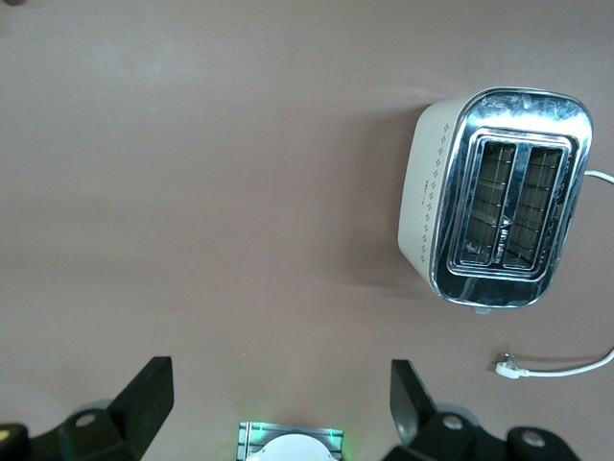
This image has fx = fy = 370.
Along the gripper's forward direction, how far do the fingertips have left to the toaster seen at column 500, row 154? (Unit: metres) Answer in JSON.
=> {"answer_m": 0.276}
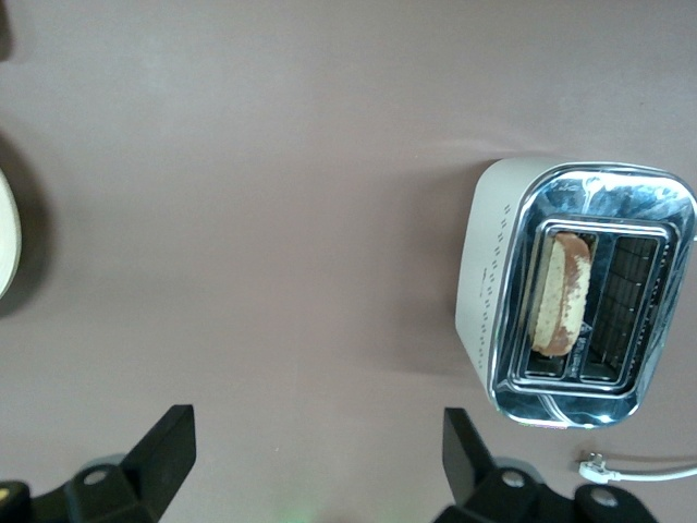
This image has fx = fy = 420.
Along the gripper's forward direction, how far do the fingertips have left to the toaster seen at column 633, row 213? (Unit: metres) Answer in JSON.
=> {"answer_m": 0.190}
